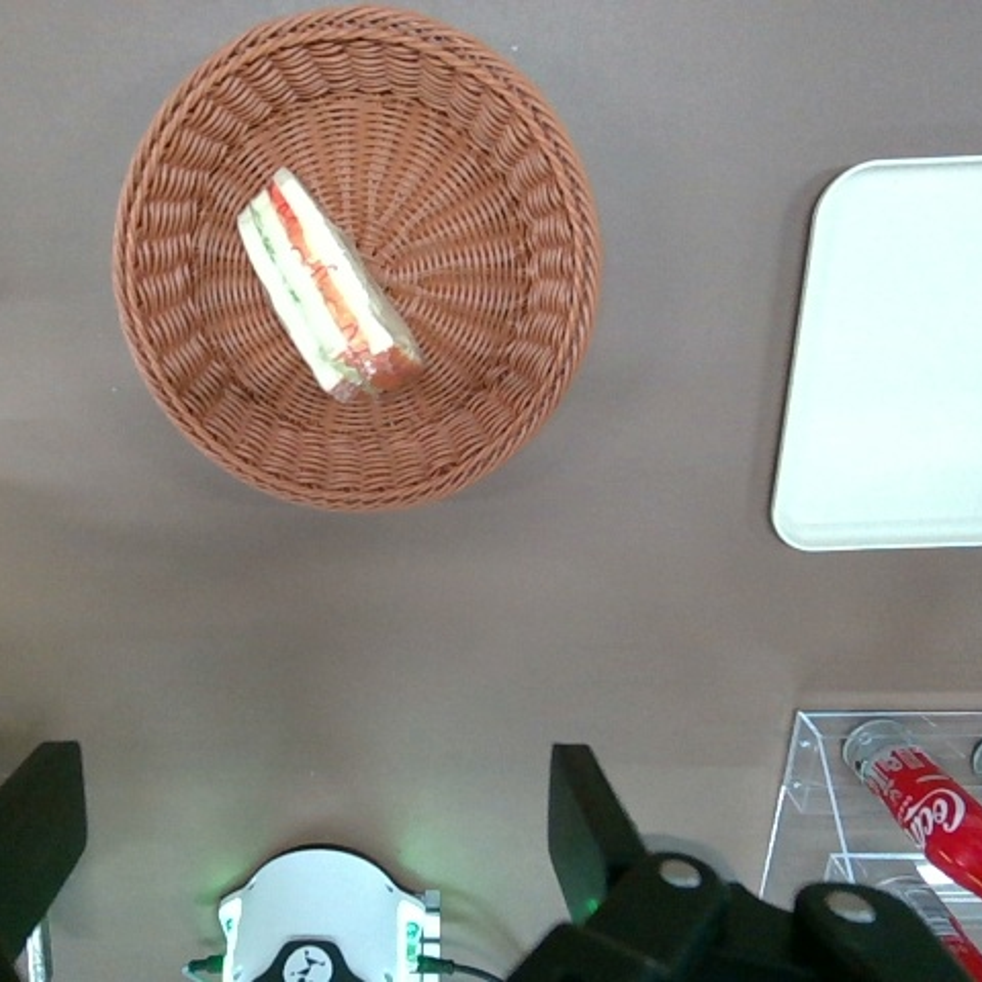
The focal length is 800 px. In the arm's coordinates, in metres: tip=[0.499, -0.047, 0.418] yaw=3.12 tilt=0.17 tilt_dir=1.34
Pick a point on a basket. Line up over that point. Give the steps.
Basket: pixel (414, 134)
Where the gripper would land: (380, 388)
Gap right in the picture: about 0.022 m
Gap up in the picture: about 0.160 m
Picture right, in the arm's axes = (cos(yaw), sin(yaw)) = (cos(3.12), sin(3.12)) = (-1.000, 0.022)
Picture up, in the arm's axes = (-sin(yaw), cos(yaw)) = (-0.022, -1.000)
Move = gap right * picture right + gap up * picture up = 0.022 * (-1.000, 0.022) + 0.160 * (-0.022, -1.000) = (-0.026, -0.160) m
New position = tip + move = (0.499, -0.047) + (-0.026, -0.160) = (0.473, -0.207) m
Length of the move = sqrt((-0.026)^2 + (-0.160)^2) = 0.162 m
Lined up before the move (within 0.02 m)? 0.162 >= 0.02, so no
